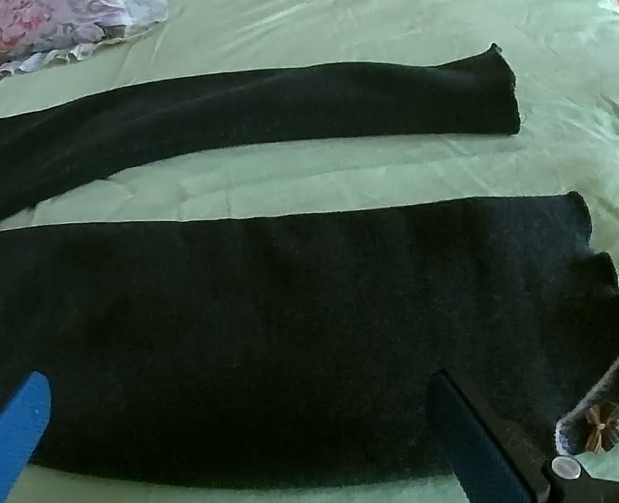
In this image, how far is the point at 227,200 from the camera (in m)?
0.229

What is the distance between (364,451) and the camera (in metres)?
0.132

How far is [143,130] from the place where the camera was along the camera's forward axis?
0.273 meters

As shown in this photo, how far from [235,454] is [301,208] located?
0.123m

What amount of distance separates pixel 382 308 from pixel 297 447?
0.060 m

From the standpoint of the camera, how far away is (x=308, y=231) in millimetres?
193

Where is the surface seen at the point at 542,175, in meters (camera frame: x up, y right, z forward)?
(0.040, 0.130, 0.221)

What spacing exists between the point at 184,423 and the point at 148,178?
162 millimetres

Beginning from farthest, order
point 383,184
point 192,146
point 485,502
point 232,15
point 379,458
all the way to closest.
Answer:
1. point 232,15
2. point 192,146
3. point 383,184
4. point 379,458
5. point 485,502

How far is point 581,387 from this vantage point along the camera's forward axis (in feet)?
0.432

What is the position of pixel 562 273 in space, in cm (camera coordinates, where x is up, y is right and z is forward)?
(-0.9, 10.3, 16.0)

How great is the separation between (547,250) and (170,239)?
166 millimetres

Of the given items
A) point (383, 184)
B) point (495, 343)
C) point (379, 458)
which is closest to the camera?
point (379, 458)

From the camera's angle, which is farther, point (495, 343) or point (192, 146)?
point (192, 146)

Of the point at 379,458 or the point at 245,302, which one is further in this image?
the point at 245,302

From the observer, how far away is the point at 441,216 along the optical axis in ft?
0.611

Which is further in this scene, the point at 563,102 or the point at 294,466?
the point at 563,102

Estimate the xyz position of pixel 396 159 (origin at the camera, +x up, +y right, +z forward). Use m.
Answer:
(0.051, 0.050, 0.244)

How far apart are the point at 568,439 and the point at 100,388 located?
0.170 metres

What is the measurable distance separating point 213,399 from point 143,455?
3.2 centimetres

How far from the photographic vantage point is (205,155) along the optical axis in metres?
0.264

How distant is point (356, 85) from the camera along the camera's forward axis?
0.862 ft

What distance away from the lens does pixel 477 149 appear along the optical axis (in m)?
0.244
